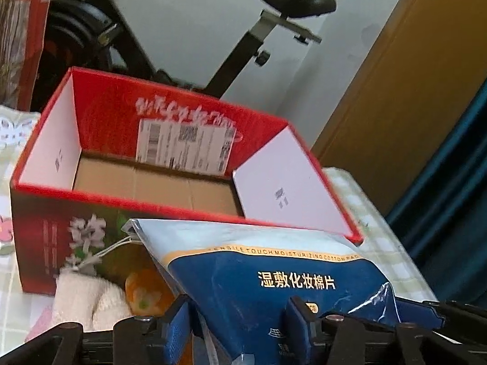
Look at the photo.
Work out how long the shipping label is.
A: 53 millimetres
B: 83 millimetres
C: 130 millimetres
C
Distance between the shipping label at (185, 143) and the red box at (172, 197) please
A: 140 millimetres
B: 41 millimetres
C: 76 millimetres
C
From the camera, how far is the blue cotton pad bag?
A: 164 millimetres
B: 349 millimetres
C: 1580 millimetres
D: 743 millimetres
A
